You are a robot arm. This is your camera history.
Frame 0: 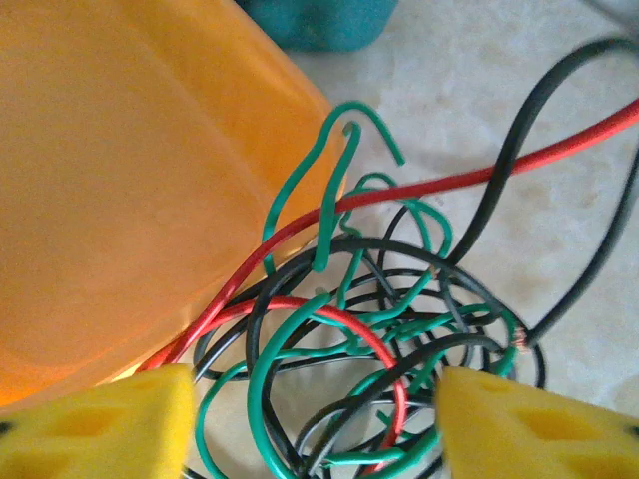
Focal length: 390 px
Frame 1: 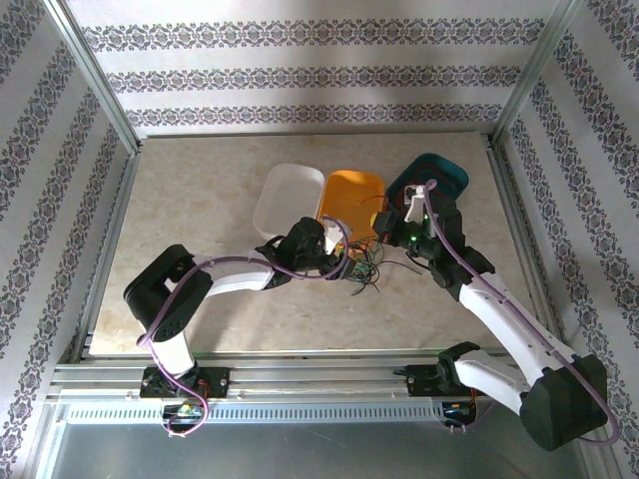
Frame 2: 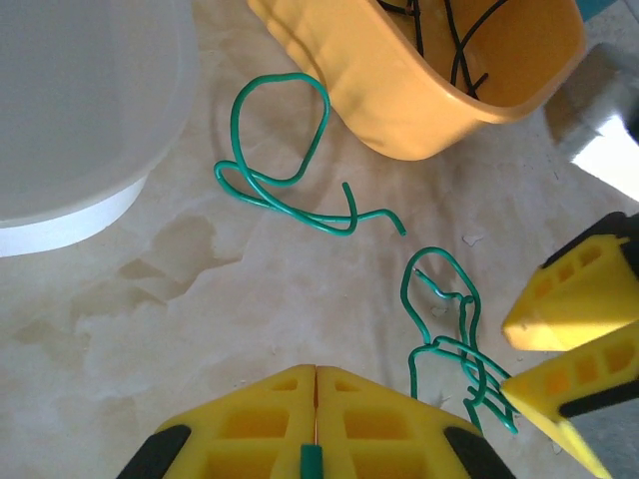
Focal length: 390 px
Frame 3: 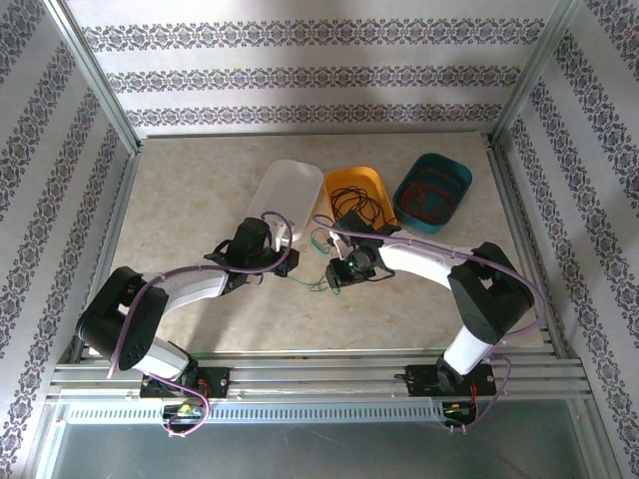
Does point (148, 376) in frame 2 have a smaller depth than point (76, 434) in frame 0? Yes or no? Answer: no
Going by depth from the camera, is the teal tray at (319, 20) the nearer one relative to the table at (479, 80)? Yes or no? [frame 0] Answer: yes
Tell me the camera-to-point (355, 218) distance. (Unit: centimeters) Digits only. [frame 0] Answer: 20.8
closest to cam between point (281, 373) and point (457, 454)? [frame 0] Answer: point (457, 454)
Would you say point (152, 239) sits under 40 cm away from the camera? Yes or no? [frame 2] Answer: yes
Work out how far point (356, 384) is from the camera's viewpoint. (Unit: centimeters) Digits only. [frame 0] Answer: 17.0
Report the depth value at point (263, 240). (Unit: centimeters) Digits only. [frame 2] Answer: 17.1
